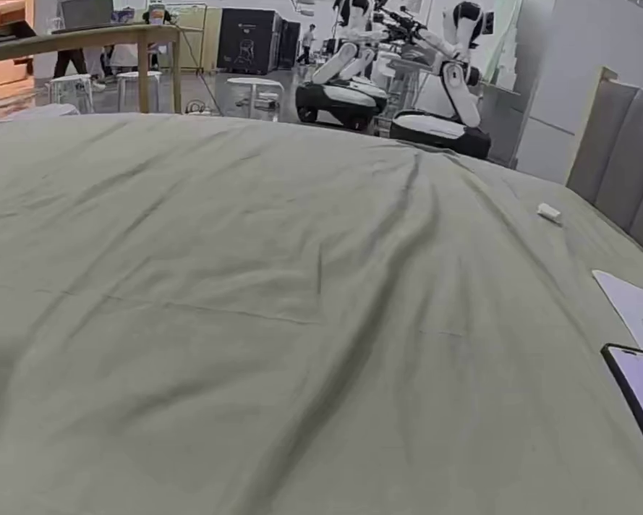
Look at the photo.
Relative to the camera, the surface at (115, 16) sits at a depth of 6 feet.
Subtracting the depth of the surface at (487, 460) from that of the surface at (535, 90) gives 8 feet.
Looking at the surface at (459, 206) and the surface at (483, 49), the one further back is the surface at (483, 49).
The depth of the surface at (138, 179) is 2 feet.
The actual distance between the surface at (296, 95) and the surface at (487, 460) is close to 12 feet.
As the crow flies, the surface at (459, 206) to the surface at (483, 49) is 9 feet.
